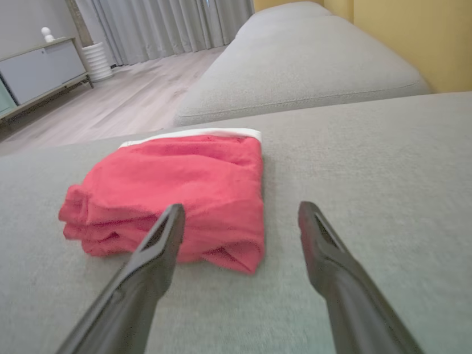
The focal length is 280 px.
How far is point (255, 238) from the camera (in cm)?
18.0
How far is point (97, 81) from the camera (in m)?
3.178
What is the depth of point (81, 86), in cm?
312.9
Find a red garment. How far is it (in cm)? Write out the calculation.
Position in the image: (197, 171)
Endpoints: (67, 194), (262, 206)
Size in pixels = sqrt((262 - 67)^2 + (206 - 194)^2) = 195 px
Real size: about 13.9 cm
Depth = focal length * real size / size in pixels = 280 * 13.9 / 195 = 20.0 cm
